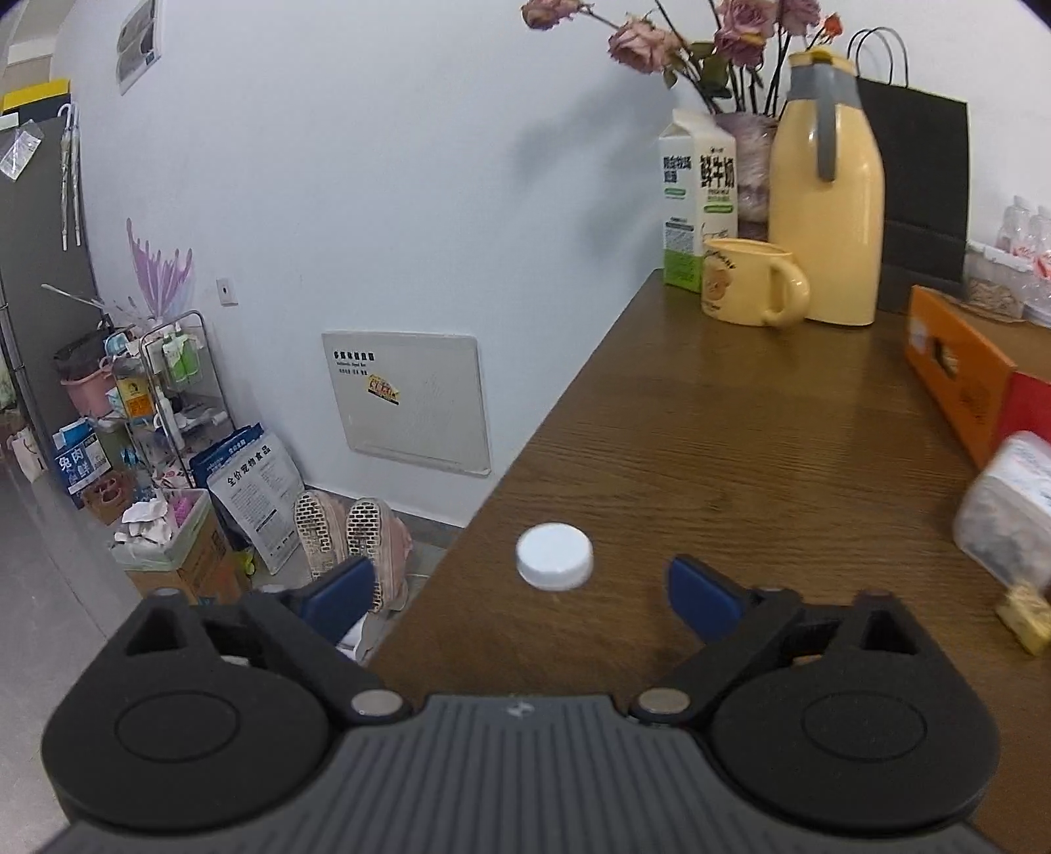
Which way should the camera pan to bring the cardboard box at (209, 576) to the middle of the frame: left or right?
left
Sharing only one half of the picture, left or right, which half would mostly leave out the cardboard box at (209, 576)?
right
